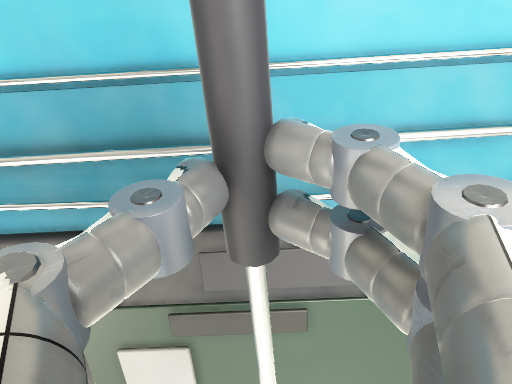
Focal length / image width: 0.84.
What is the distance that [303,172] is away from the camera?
0.110m

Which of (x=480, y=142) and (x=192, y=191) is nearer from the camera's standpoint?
(x=192, y=191)

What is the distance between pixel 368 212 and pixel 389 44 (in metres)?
0.143

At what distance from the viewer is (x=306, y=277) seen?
10.41 inches

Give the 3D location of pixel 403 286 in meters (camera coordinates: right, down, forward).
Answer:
(0.032, 0.020, 0.093)

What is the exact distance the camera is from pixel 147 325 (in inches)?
11.18

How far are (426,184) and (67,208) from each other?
0.675 ft

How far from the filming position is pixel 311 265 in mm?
260

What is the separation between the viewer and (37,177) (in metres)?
0.244

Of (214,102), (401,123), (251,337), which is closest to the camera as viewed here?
(214,102)

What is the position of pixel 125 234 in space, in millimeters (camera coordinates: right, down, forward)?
(-29, 9, 94)

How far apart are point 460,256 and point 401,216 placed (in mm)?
20

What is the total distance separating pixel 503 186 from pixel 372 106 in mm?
151

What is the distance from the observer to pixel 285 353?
0.969 ft

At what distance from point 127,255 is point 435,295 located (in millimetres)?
62

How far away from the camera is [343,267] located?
0.115 m

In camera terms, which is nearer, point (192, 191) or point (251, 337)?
point (192, 191)

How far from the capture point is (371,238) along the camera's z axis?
0.105 metres

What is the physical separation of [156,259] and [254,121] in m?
0.042

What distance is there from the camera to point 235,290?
273 millimetres

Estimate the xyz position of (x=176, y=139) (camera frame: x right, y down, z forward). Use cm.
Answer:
(-4.3, -2.8, 23.2)

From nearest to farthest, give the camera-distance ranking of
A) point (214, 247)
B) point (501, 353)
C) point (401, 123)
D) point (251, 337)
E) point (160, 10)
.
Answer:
1. point (501, 353)
2. point (160, 10)
3. point (401, 123)
4. point (214, 247)
5. point (251, 337)

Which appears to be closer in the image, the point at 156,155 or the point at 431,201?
the point at 431,201
